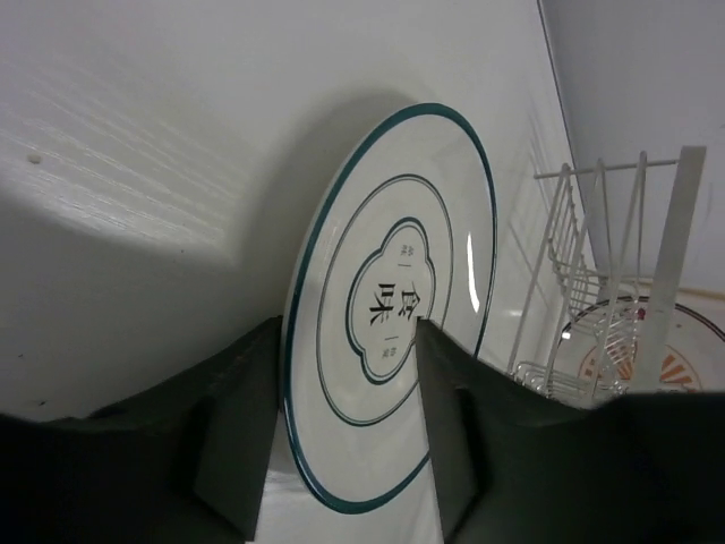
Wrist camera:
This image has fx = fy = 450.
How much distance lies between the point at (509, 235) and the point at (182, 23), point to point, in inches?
Approximately 11.1 in
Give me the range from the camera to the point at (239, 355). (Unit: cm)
Approximately 10.7 cm
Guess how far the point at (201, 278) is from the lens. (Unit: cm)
Approximately 12.5 cm
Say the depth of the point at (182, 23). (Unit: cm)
Approximately 10.8 cm
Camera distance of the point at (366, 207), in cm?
Approximately 16.6 cm
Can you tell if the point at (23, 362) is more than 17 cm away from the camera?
Nope
